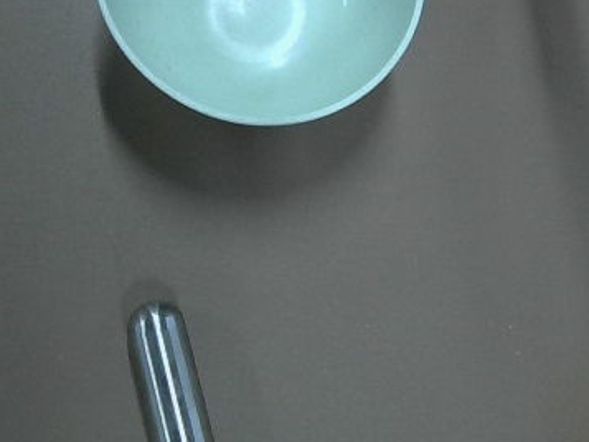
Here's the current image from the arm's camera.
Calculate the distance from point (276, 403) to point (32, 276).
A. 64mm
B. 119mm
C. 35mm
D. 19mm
B. 119mm
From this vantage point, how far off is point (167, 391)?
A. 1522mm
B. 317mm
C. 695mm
B. 317mm
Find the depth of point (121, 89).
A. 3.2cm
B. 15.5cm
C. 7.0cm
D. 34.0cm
D. 34.0cm
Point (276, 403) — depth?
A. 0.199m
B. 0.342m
B. 0.342m
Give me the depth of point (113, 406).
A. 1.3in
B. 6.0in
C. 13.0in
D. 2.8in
C. 13.0in
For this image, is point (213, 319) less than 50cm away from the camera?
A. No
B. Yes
B. Yes
